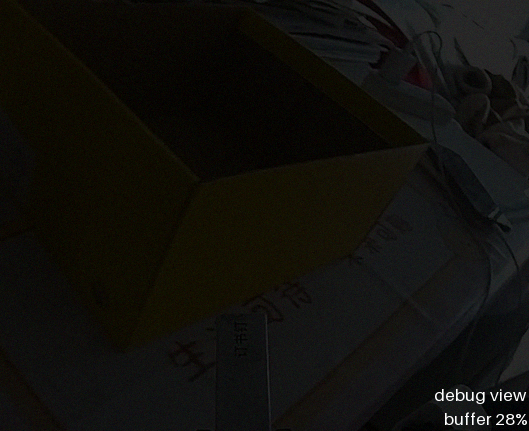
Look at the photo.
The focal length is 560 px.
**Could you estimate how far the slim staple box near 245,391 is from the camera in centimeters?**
14 cm

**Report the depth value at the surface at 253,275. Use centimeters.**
35 cm

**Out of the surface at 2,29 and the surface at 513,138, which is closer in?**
the surface at 2,29

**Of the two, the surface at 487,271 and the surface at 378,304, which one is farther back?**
the surface at 487,271

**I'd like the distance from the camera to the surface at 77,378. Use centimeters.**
27 cm

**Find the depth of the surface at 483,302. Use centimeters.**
51 cm

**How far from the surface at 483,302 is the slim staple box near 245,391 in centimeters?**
43 cm

